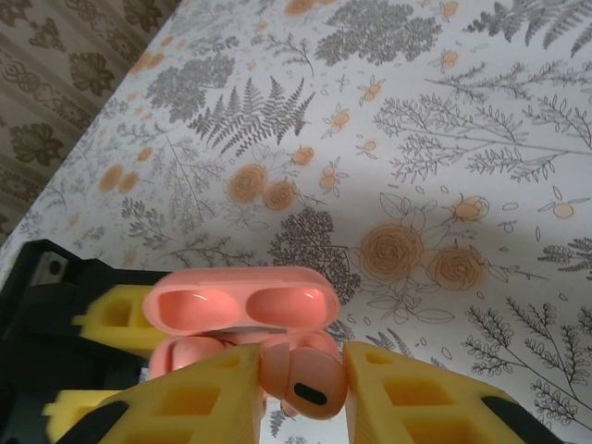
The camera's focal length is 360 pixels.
Input: Point to an earbud. If it isn't there, say "n/a".
Output: (296, 369)
Input: Give the pixel coordinates of the open charging case. If it isn't there, say "n/a".
Output: (238, 309)
Input: Report the depth value at the spot at (153, 103).
Output: around 47.2 cm
Input: From where the camera is, is the spot at (198, 229) the more distant one compared to the spot at (464, 390)? (Y/N)
Output: Y
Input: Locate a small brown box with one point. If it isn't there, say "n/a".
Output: n/a
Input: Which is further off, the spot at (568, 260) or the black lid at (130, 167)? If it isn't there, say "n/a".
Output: n/a
